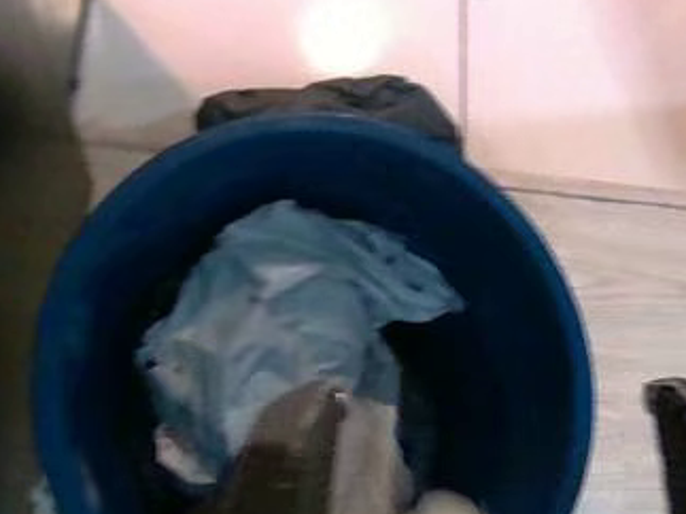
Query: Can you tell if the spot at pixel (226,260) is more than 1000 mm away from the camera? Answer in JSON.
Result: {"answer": false}
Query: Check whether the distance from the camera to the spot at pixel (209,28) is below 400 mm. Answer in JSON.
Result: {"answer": false}
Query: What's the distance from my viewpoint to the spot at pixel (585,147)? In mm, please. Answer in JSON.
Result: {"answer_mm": 822}
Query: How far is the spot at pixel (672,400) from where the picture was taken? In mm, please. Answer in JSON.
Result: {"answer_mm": 104}
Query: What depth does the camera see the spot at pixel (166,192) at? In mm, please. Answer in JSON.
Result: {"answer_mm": 500}
